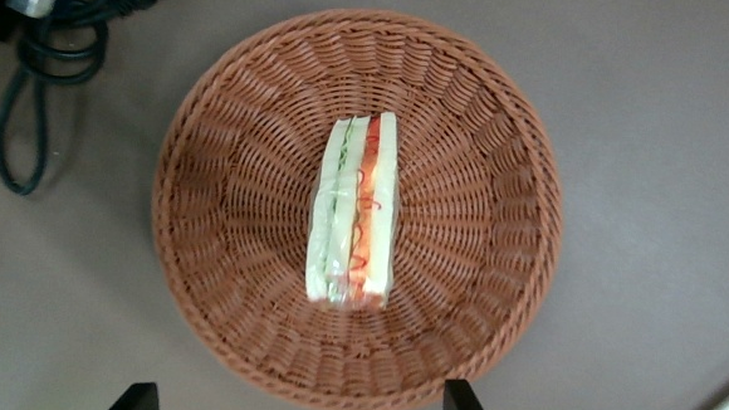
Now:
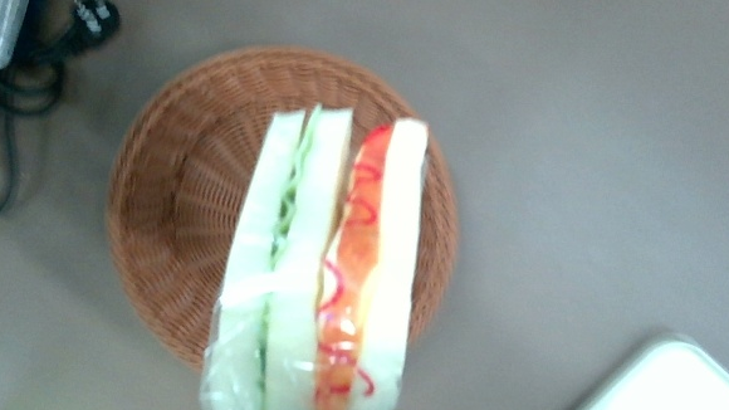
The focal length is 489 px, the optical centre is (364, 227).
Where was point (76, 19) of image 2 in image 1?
out of view
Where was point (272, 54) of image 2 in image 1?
[357, 17]
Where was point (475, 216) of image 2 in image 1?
[571, 216]
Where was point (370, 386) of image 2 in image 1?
moved
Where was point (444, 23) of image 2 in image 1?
out of view
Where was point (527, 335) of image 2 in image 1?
[622, 353]
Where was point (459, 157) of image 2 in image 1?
[556, 148]
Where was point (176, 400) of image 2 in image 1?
out of view
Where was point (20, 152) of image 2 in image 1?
[53, 127]
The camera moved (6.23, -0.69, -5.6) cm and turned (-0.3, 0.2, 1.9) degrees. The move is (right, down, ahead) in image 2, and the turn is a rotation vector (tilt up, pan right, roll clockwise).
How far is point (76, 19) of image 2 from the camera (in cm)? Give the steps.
Same point in image 1: out of view, so can't triangulate
Estimated depth ≈ 41.4 cm
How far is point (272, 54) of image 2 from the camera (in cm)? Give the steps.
Same point in image 1: (357, 17)
Lens distortion: small
Corrected for the turn = (357, 17) rotated by (0.3, -0.2, -1.9) degrees = (348, 14)
Shift in x = 348 − 272 = 76 px
Pixels from centre = 348 − 364 = -16 px
Depth = (focal length × move right − pixels from centre × move ahead) / shift = (489 × 6.23 − (-16) × (-5.6)) / 76 = (3046.47 − 89.6) / 76 = 2956.87 / 76 = 38.9 cm
